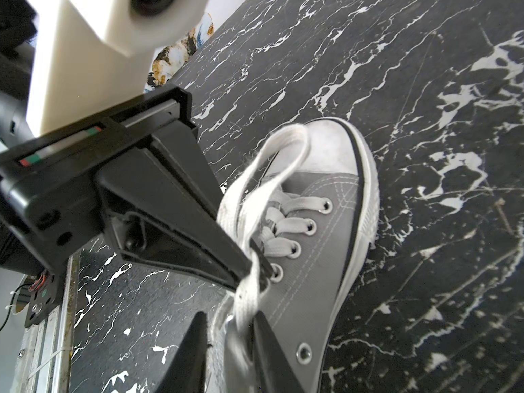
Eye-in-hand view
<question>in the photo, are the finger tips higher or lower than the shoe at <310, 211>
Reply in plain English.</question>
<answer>The finger tips are lower in the photo.</answer>
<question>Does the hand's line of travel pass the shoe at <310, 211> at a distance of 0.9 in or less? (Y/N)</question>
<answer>N</answer>
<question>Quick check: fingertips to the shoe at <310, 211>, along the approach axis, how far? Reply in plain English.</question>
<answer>Along the tool axis, the shoe at <310, 211> sits beyond the tool tip by 5 cm.</answer>
